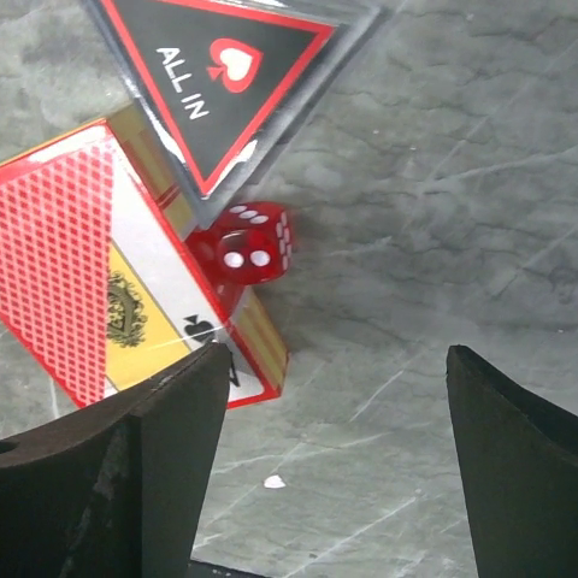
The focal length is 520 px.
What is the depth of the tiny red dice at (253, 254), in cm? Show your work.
True size ≈ 2.3 cm
Opposite edges: (248, 202), (256, 284)
Size in the image = √((256 - 248)² + (284 - 202)²) = 82 px
Distance from the camera = focal length · true size / size in the image = 520 · 2.3 / 82 = 14.6 cm
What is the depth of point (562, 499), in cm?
6.4
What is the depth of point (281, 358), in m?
0.169
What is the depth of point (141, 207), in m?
0.128
